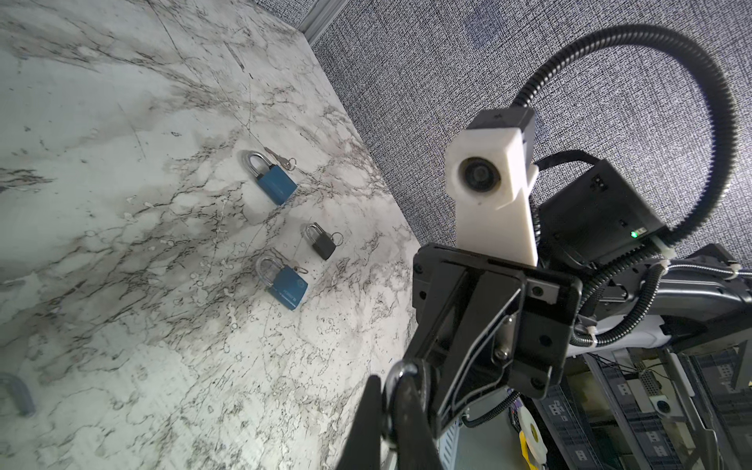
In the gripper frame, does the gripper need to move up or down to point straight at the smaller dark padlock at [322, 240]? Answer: Shift down.
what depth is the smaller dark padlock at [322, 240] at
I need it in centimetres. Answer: I'd estimate 38.1 centimeters.
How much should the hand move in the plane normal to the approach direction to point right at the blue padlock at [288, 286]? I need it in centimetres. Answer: Move the gripper 10.7 centimeters to the left and 8.7 centimeters down.
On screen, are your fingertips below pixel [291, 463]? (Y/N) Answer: N.
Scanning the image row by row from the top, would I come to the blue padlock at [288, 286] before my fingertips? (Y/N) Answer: Y.
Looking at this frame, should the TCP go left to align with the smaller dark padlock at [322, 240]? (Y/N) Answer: Y
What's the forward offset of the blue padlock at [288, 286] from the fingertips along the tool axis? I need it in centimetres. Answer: 18.1 centimeters in the pointing direction.
